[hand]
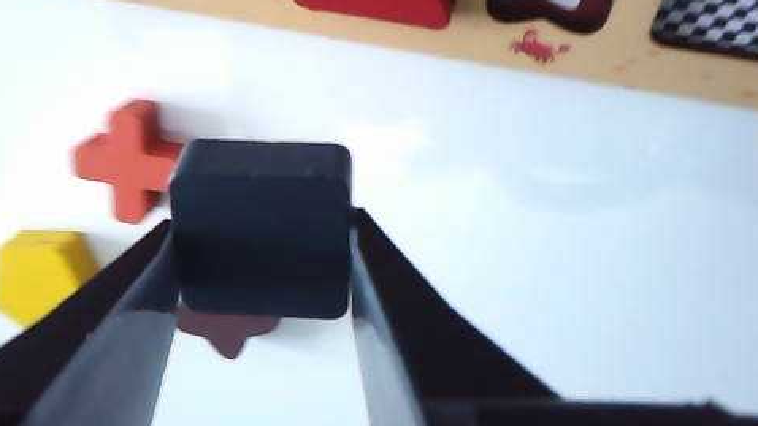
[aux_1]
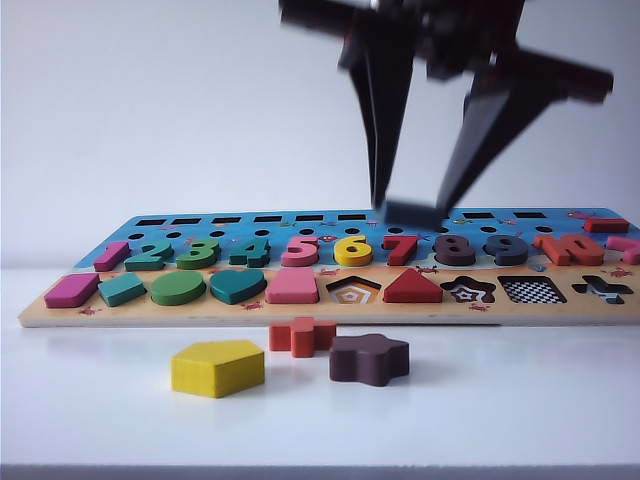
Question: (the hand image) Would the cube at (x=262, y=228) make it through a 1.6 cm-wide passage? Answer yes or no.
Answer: No.

